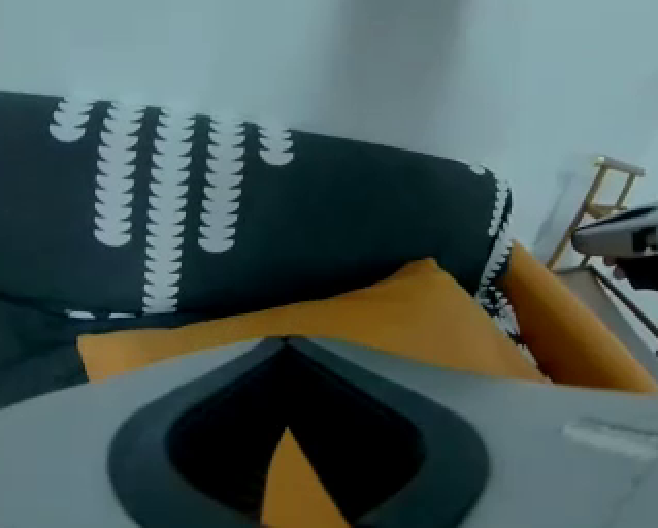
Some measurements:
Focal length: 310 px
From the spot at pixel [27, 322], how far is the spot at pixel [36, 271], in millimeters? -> Estimated: 76 mm.
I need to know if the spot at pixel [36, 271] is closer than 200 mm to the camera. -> no
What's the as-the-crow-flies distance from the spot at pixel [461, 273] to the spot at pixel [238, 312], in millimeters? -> My estimate is 412 mm.
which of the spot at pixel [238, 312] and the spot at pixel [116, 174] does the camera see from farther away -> The spot at pixel [238, 312] is more distant.
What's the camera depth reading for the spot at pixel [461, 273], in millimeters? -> The camera is 598 mm from the spot at pixel [461, 273].
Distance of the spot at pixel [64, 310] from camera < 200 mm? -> no
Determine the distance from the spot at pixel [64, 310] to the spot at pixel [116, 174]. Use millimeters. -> Around 224 mm.
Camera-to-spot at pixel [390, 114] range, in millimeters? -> Maybe 447 mm.
